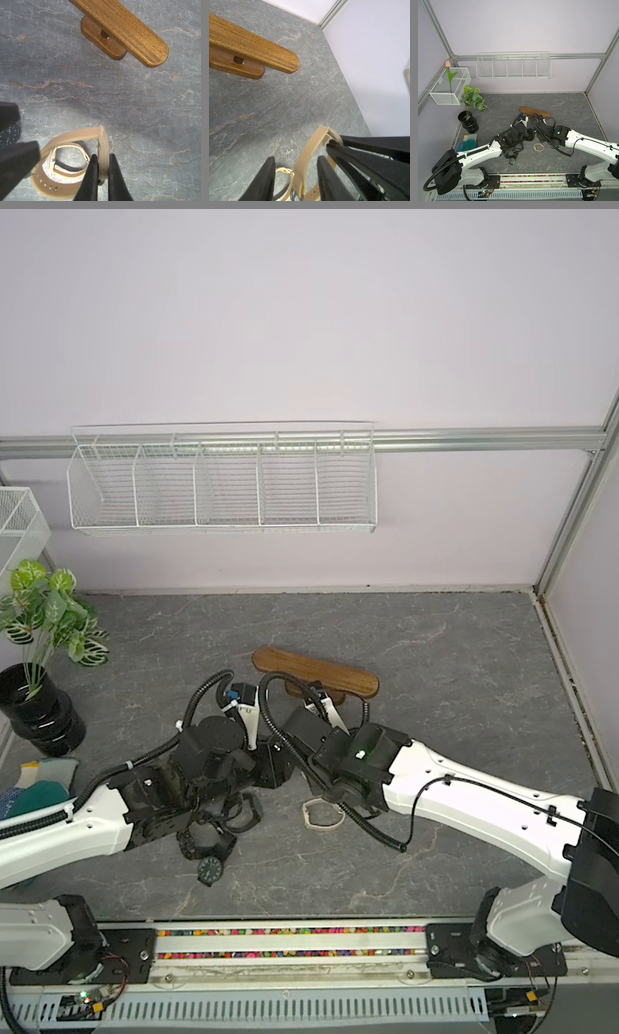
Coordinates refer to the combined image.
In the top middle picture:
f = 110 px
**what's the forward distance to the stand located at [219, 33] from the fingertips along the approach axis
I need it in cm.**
15.3

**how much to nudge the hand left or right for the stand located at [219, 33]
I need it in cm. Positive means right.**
-12.5

